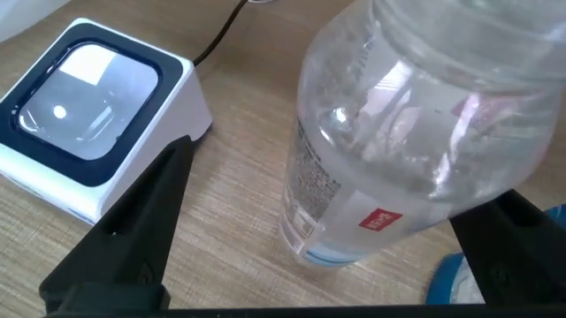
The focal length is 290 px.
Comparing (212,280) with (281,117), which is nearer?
(212,280)

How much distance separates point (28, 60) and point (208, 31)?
0.544ft

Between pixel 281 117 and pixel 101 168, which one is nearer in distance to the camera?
pixel 101 168

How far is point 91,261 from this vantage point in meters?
0.068

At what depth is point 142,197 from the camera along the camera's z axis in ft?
0.297

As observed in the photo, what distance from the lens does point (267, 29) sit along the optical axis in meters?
0.300

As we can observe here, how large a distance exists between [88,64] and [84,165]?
0.072 meters

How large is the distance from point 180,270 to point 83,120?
4.43 inches

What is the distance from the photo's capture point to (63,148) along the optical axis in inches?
6.45

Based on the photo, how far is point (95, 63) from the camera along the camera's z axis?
0.187 m

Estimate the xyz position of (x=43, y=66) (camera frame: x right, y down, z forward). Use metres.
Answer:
(-0.153, -0.059, 0.185)

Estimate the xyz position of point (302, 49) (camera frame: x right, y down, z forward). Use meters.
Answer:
(0.022, -0.109, 0.290)

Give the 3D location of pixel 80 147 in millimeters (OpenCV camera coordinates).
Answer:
(-115, -6, 165)

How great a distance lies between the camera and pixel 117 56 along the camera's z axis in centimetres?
19.0

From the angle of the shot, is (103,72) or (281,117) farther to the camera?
(281,117)

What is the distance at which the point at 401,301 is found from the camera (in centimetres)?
19.1

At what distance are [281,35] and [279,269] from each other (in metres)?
0.227

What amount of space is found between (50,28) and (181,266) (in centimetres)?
27.1

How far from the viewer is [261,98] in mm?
260

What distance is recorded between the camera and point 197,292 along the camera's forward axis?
0.613 ft

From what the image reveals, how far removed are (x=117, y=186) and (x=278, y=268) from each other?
11.3cm
